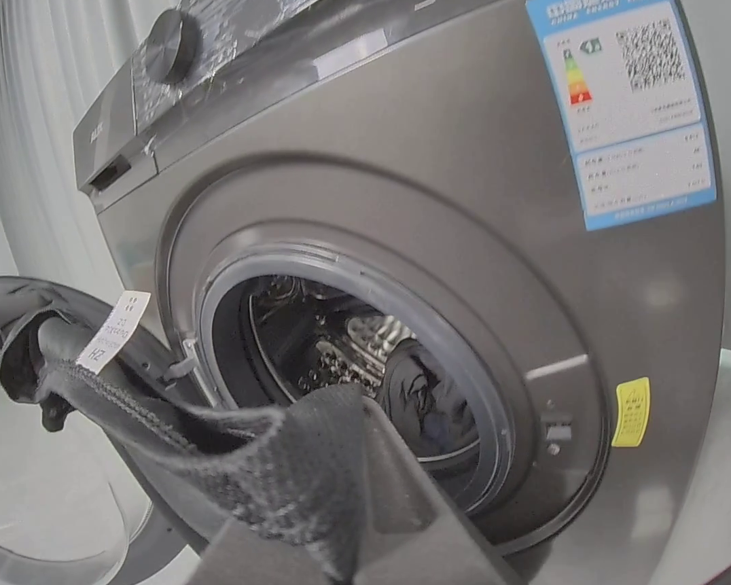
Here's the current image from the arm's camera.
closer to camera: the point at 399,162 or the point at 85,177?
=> The point at 399,162.
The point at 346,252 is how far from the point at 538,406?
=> Around 16.4 centimetres.
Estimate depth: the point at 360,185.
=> Around 20.1 centimetres.
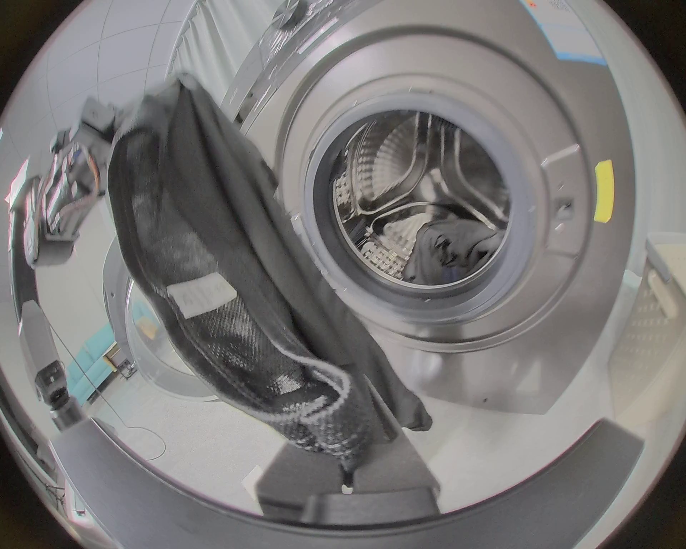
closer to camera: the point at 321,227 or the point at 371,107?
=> The point at 371,107.
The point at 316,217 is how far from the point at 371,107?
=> Around 18.8 centimetres.
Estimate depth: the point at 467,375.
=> Around 28.8 centimetres.
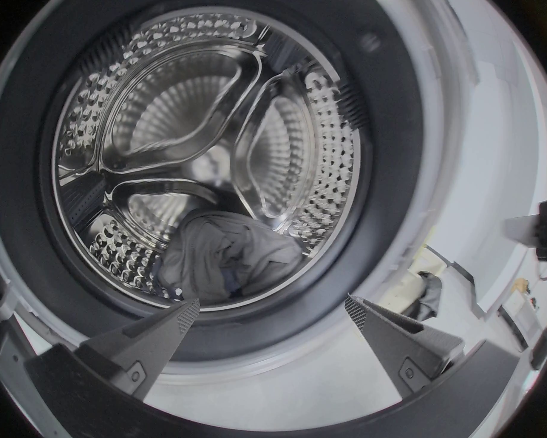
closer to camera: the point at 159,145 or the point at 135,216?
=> The point at 159,145.
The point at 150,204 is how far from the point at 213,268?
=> Around 22.5 centimetres.
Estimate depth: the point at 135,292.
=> Around 13.7 centimetres.
